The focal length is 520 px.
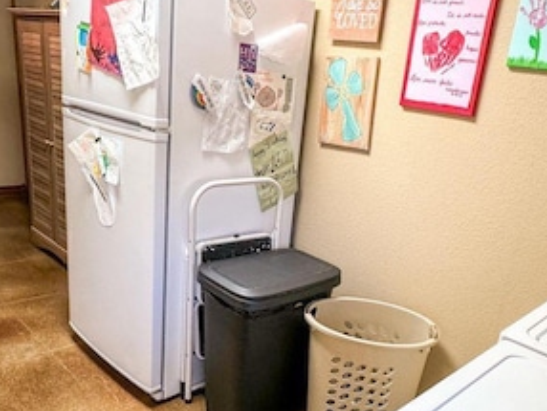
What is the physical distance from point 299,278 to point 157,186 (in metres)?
0.58

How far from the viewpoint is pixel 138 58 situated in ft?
5.83

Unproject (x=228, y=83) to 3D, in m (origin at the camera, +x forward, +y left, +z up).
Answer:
(1.89, 0.15, 0.42)

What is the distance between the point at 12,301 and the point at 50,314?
267 millimetres

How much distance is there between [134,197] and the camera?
6.25ft

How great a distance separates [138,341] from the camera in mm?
2004

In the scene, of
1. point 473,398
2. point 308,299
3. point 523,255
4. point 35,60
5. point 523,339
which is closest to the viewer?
point 473,398

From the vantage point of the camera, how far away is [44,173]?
3.33m

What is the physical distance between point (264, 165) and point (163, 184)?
1.44ft

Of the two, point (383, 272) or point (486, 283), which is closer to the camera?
point (486, 283)

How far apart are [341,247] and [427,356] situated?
56 centimetres

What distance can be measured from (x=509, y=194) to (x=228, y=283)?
96 cm

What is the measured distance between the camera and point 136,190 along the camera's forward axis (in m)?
1.89

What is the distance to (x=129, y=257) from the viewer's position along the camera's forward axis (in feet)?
6.50

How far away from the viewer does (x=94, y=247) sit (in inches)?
86.2

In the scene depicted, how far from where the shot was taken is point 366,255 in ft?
6.61

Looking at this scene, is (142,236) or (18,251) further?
(18,251)

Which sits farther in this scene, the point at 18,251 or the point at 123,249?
the point at 18,251

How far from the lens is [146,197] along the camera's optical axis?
6.08 feet

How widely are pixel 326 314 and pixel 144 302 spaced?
0.68 m

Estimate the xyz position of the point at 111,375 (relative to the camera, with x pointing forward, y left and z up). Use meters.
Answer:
(2.21, 0.68, -0.74)

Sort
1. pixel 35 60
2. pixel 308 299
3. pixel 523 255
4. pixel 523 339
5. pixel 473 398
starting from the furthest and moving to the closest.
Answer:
pixel 35 60 > pixel 308 299 > pixel 523 255 > pixel 523 339 > pixel 473 398

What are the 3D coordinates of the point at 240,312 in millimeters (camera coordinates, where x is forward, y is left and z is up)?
(1738, 107, -371)
